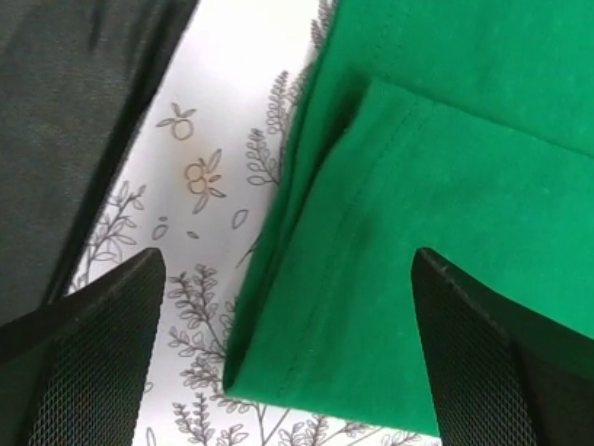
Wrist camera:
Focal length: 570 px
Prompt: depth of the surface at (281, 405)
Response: 0.170 metres

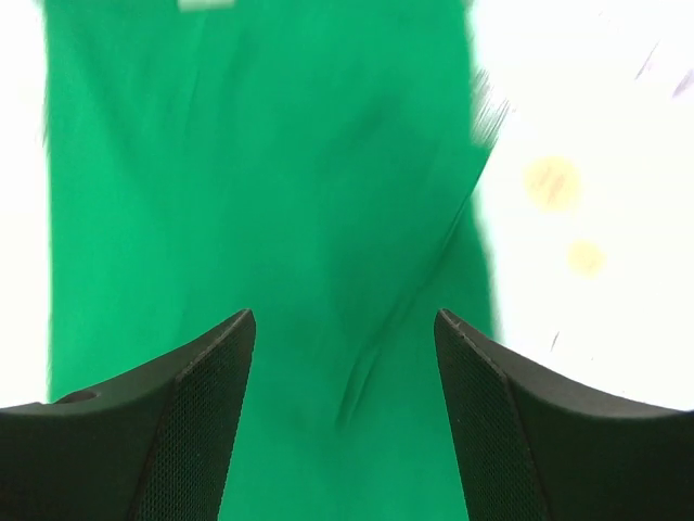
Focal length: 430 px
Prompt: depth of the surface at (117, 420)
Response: 0.062 metres

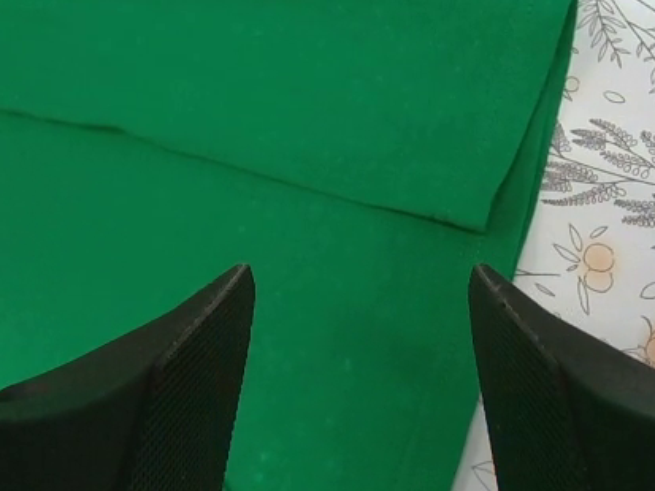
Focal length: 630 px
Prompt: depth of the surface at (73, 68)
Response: 0.300 metres

